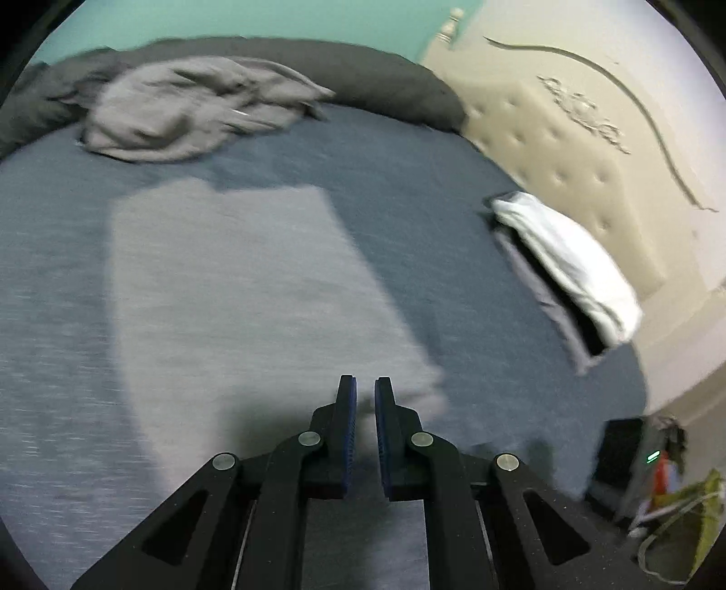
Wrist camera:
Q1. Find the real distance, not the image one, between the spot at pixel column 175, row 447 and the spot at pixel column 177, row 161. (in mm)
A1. 396 millimetres

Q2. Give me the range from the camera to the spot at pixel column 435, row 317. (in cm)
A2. 33.7 centimetres

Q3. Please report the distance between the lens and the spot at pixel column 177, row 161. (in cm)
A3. 31.4 centimetres

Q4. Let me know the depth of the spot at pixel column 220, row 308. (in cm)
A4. 22.1 centimetres

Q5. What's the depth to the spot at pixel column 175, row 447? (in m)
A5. 0.147 metres

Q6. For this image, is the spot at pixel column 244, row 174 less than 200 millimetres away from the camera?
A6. no

